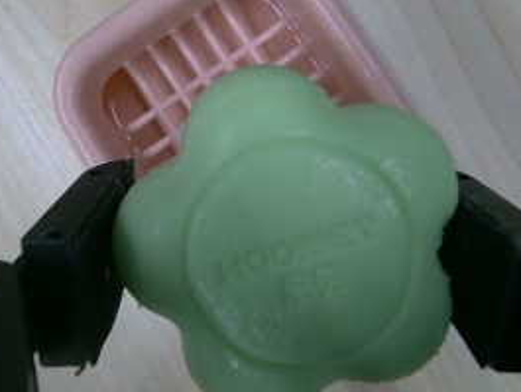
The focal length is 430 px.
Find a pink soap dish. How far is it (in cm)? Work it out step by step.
Location: (109, 75)
Endpoints: (56, 89), (345, 14)
Span in the image = sqrt((345 - 56)**2 + (89 - 14)**2) = 299 px
Physical span ~ 8.5 cm
Distance from the camera = focal length * physical span / span in the image = 430 * 8.5 / 299 = 12.2 cm
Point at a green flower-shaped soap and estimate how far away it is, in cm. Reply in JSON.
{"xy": [289, 253], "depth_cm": 6.8}
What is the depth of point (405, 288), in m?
0.070
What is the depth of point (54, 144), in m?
0.157
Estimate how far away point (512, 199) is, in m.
0.150
